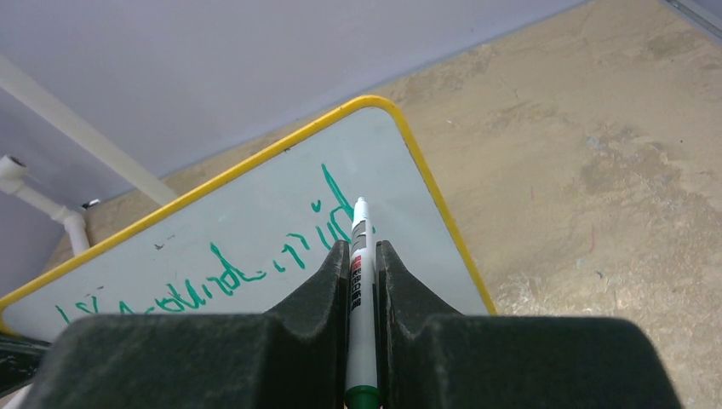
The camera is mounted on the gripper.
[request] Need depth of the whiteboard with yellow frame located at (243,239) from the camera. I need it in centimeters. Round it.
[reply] 23
